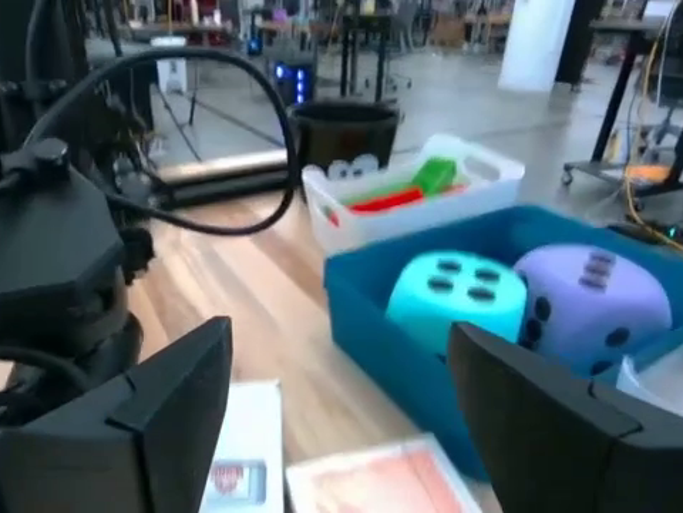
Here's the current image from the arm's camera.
hmm, the cyan die at 456,298... left of my hand or right?
(A) left (B) right
(B) right
What direction, left or right, puts the gripper in line with the blue tray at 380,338?
(A) left (B) right
(B) right
Does the lavender die at 594,297 lie on the left-hand or right-hand side of the gripper?
(A) left (B) right
(B) right
Along the approach axis only, how far from the fingertips to the cyan die at 456,298?
(A) 8 cm (B) 16 cm (C) 4 cm (D) 33 cm
(B) 16 cm
How far does the hand need to go straight ahead to be even with the blue tray?
(A) 17 cm (B) 11 cm
(A) 17 cm
